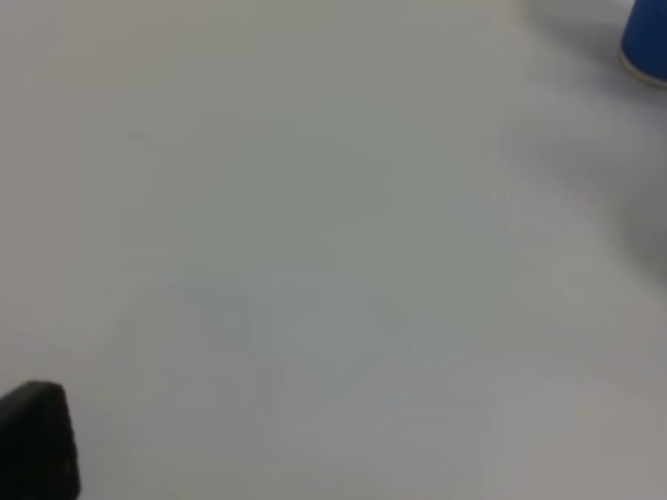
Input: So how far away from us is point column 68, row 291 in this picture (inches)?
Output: It's about 16.7 inches away.
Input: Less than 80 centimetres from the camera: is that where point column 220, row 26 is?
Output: Yes.
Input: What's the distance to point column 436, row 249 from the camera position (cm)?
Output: Maybe 46.1 centimetres.
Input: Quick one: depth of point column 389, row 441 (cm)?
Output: Close to 37.9 centimetres.
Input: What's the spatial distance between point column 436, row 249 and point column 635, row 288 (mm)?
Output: I get 117 millimetres.
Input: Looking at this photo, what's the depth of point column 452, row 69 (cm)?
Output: Roughly 57.3 centimetres from the viewpoint.
